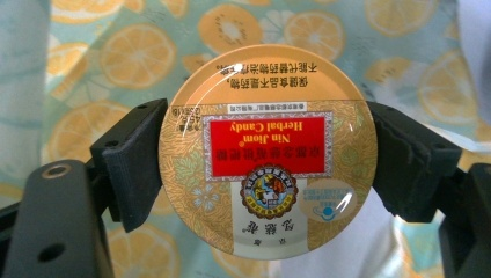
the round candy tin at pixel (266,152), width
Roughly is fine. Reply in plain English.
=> 68 millimeters or so.
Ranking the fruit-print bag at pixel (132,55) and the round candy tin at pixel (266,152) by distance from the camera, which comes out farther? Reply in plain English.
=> The farther one is the fruit-print bag.
